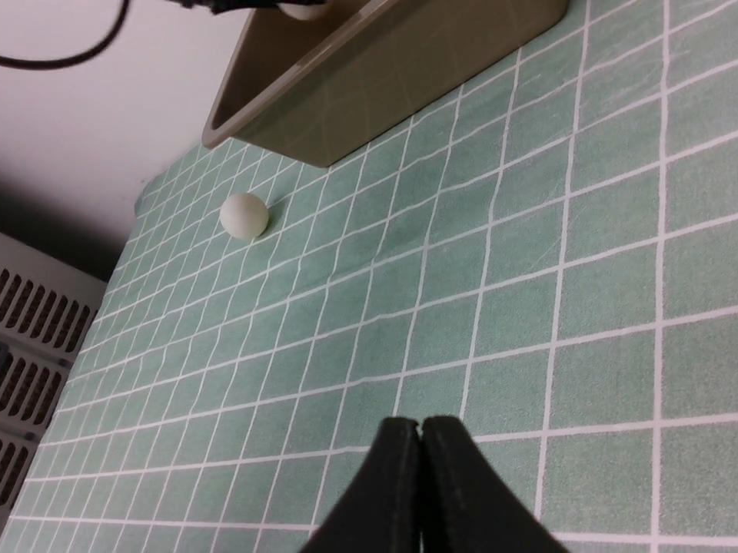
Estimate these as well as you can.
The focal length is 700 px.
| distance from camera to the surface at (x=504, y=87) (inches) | 17.5 |
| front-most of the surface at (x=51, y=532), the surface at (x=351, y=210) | surface at (x=351, y=210) |
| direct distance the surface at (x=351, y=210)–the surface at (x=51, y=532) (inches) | 19.4 |
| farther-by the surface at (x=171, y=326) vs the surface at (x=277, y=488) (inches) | 11.8 |
